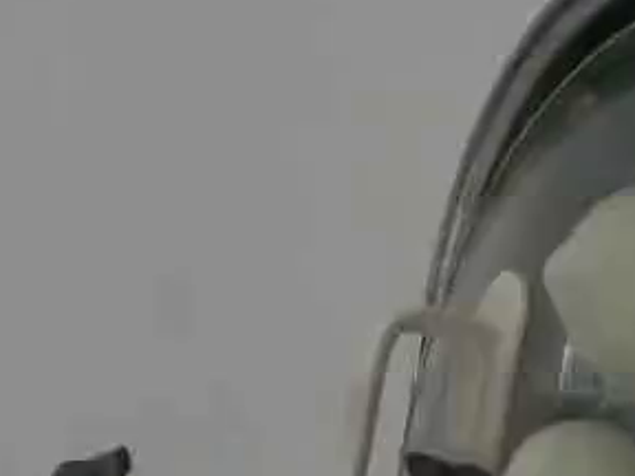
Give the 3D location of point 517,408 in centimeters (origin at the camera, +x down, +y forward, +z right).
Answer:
(7.5, 32.4, 8.6)

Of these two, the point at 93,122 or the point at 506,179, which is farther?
the point at 93,122

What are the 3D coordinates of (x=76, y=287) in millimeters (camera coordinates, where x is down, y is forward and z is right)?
(36, 521, -179)

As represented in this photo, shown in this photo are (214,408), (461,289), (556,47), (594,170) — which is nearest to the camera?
(556,47)

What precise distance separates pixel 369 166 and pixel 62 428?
30.0cm

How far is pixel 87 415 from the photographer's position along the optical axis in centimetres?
51.2

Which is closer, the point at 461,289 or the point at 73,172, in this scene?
the point at 461,289

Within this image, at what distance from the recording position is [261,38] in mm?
560

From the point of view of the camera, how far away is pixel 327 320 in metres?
0.545

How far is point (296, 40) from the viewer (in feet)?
1.848

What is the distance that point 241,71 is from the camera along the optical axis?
0.555 meters

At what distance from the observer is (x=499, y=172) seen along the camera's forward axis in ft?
1.004

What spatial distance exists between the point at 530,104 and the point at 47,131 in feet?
1.231

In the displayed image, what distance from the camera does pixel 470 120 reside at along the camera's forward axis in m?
0.574

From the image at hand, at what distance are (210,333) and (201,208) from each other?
94 millimetres

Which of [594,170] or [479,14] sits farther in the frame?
[479,14]

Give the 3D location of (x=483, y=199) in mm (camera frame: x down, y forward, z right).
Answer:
(-16, 316, 69)

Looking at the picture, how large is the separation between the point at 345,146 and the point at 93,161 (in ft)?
0.619

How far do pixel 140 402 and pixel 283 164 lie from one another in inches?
8.14

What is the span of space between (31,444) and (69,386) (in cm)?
5.0

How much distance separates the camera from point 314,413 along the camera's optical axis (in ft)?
1.759

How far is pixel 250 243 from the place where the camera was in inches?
21.39

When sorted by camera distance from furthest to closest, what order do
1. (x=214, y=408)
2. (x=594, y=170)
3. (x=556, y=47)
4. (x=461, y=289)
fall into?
(x=214, y=408) > (x=461, y=289) > (x=594, y=170) > (x=556, y=47)
